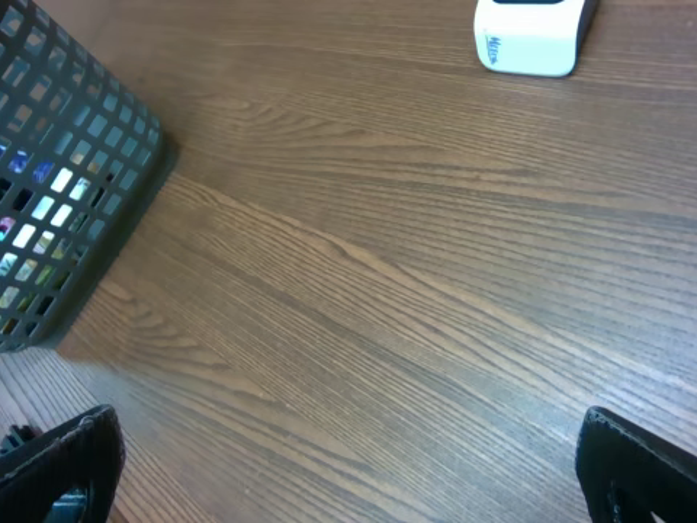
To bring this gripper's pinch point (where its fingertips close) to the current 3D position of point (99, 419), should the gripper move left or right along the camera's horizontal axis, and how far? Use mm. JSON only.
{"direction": "left", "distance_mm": 46}

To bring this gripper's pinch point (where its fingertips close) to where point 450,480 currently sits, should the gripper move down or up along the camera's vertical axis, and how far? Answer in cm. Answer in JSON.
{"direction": "down", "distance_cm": 13.1}

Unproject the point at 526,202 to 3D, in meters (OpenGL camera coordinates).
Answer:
(0.151, 0.050, -0.400)

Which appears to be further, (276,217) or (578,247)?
(276,217)

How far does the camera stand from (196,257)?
1.817 ft

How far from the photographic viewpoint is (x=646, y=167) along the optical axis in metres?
0.367

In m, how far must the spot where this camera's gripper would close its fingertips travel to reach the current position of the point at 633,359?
0.309

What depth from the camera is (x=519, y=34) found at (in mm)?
402

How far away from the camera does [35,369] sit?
24.36 inches

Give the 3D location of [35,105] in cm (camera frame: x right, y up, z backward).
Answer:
(-30.7, 15.3, -45.6)

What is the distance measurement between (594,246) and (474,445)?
0.179 m

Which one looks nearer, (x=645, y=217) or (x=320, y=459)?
(x=645, y=217)

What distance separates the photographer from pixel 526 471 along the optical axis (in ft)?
1.097

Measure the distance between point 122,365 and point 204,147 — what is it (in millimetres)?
290

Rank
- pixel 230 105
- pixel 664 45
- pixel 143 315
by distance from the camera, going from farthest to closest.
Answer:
pixel 230 105 > pixel 143 315 > pixel 664 45

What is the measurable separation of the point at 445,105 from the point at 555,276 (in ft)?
0.680

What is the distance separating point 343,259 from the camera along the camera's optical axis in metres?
0.463

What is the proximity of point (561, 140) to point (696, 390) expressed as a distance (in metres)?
0.218

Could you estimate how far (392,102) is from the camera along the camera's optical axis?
1.644ft

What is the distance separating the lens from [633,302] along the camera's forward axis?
1.114ft

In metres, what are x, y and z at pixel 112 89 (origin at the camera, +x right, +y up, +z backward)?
(-0.262, 0.191, -0.517)

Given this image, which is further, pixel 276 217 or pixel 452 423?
pixel 276 217

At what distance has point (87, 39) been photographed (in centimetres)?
88.5

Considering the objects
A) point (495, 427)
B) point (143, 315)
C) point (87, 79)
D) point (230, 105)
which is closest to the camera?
point (495, 427)

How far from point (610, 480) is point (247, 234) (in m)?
0.479

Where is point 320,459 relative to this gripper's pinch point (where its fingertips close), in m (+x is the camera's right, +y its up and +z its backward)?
(-0.024, -0.136, -0.310)

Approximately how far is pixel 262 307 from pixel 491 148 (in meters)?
0.273
